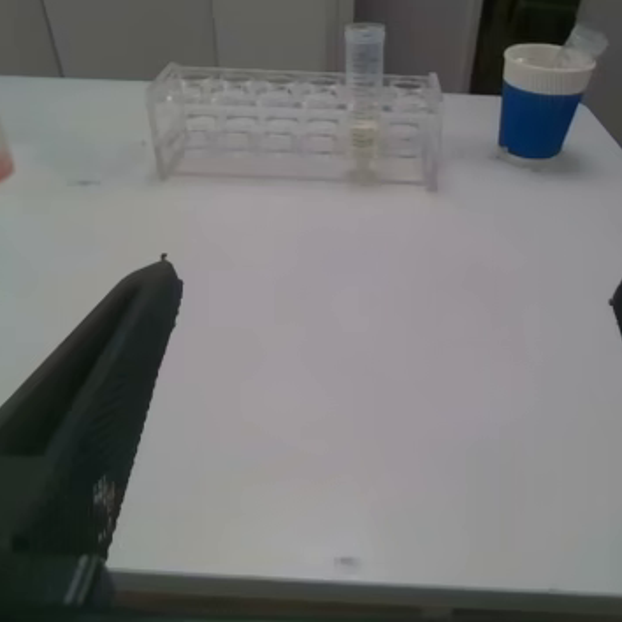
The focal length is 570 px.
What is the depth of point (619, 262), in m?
0.411
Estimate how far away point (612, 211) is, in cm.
46.7
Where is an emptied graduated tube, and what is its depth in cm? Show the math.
Pixel: (362, 32)
Endpoints: (364, 23), (364, 180)
Span in the image = 180 - 23 = 157 px
Actual span ≈ 12.2 cm
Depth = focal length * actual span / span in the image = 570 * 12.2 / 157 = 44.3 cm
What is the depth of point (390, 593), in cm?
22.7
